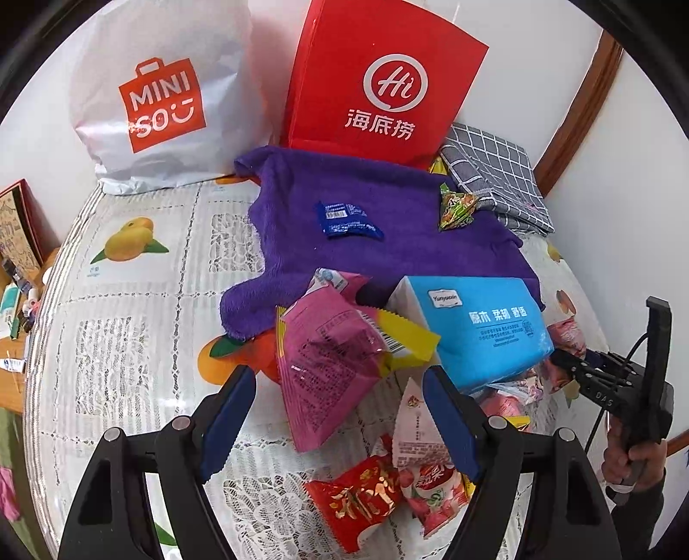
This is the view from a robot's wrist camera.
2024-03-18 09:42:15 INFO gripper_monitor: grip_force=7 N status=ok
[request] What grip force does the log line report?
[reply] 7 N
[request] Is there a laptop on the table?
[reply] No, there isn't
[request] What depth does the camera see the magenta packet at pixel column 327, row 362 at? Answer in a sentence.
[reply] The magenta packet at pixel column 327, row 362 is at a depth of 14.5 cm.
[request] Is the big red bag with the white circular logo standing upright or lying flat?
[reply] Standing upright
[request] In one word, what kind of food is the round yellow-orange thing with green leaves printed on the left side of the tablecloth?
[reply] Fruit
